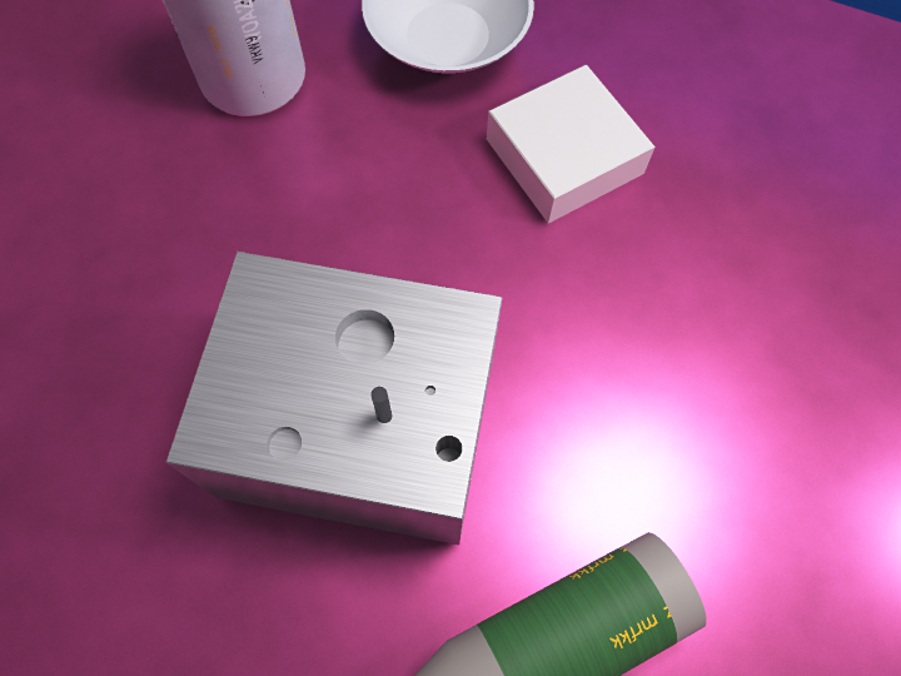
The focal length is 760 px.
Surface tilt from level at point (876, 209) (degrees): 0 degrees
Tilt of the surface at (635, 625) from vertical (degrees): 72 degrees
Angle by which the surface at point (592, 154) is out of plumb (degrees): 90 degrees
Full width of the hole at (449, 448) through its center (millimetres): 11 mm
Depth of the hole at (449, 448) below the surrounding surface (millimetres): 21 mm
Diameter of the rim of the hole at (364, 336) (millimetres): 26 mm
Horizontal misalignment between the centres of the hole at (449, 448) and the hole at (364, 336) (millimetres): 62 mm
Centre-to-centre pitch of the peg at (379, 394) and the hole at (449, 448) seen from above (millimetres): 30 mm
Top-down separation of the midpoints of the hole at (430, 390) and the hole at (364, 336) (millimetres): 38 mm
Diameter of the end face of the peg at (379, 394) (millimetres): 6 mm
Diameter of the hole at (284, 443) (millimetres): 14 mm
